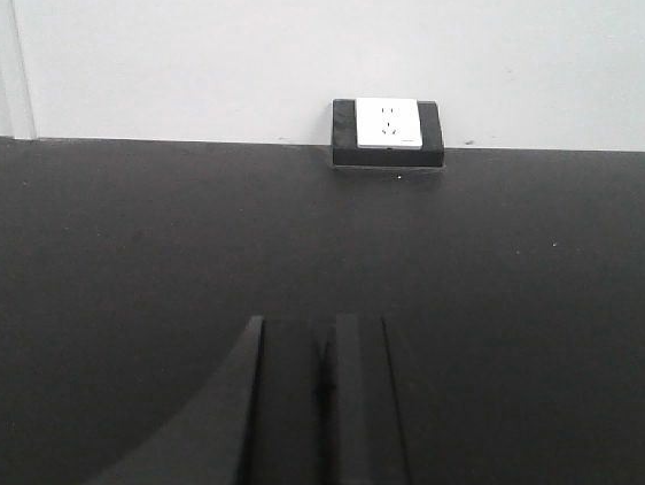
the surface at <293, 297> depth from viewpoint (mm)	454
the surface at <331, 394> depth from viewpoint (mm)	95
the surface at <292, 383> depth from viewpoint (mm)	98
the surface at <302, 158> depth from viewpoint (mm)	757
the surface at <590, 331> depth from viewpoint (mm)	426
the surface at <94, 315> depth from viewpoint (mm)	424
